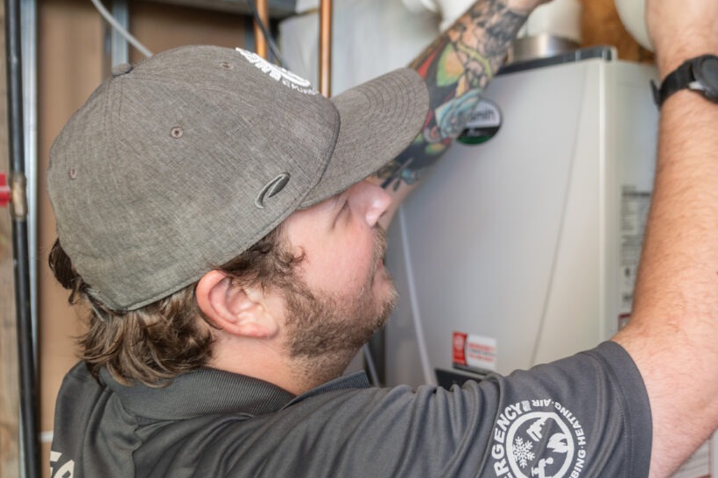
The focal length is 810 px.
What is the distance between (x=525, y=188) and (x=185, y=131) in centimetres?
58

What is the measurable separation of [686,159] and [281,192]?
397mm

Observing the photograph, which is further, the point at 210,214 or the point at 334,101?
the point at 334,101

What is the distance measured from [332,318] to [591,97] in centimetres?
49

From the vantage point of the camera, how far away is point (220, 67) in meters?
0.80

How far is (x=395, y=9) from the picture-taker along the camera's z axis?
70.6 inches

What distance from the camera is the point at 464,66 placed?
1130 mm

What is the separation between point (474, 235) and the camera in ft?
4.20

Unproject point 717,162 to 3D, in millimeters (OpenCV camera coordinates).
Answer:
(353, -76, 758)

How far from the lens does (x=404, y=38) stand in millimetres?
1770

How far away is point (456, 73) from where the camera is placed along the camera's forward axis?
1.14 metres

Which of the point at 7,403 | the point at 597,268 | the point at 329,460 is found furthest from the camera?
the point at 7,403

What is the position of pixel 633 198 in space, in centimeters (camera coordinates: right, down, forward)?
(38, -6, 108)

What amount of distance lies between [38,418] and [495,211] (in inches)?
40.6

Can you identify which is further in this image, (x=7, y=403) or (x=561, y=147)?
(x=7, y=403)

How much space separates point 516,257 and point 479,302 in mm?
114

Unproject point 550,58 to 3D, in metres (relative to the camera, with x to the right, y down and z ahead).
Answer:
(0.27, -0.26, 1.13)

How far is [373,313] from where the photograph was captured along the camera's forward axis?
853 millimetres

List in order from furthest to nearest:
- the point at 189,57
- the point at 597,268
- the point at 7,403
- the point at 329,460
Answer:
the point at 7,403 → the point at 597,268 → the point at 189,57 → the point at 329,460

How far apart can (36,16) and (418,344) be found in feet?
4.07

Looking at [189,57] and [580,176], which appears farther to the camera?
[580,176]

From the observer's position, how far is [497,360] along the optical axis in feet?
4.05

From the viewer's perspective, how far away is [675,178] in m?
0.77
